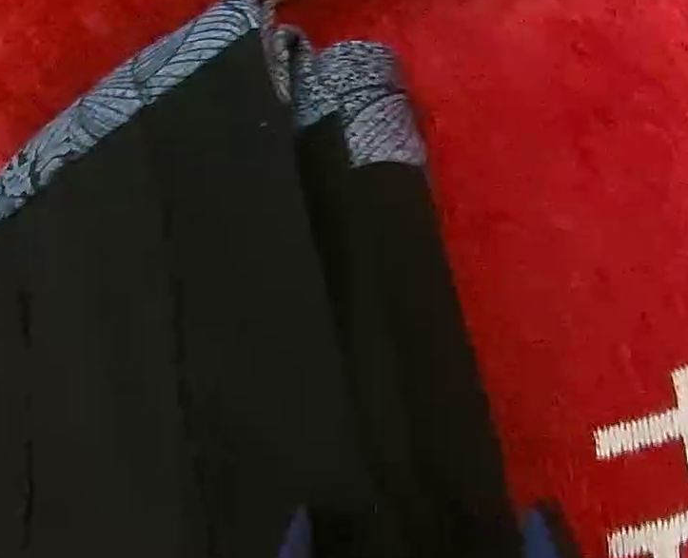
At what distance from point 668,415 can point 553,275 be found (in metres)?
0.051

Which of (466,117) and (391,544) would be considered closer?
(391,544)

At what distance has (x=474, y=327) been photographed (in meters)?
0.164

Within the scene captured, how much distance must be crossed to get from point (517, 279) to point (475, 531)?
0.234 ft

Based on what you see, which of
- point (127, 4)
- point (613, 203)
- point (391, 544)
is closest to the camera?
point (391, 544)

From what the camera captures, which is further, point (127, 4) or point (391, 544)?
point (127, 4)

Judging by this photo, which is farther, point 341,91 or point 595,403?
point 341,91

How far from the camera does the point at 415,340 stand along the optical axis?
152 mm

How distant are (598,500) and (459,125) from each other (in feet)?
0.407

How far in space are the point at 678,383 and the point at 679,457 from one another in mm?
20

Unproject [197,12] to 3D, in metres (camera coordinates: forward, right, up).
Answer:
(0.212, -0.059, 0.105)

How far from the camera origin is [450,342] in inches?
5.99

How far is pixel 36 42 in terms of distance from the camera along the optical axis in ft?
0.729

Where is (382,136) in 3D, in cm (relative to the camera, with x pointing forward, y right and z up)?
(17.7, 1.1, 4.3)

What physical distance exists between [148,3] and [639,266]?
0.657 feet

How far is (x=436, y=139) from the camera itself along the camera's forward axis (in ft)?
0.631

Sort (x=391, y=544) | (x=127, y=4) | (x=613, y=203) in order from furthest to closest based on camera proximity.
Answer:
(x=127, y=4), (x=613, y=203), (x=391, y=544)

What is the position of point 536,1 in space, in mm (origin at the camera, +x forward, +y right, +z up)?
(196, 67, 106)

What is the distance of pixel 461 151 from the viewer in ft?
0.611

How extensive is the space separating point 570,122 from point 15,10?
0.744ft

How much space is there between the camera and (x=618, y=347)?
0.475 feet

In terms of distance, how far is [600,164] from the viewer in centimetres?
16.5

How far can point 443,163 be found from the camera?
18.8 centimetres
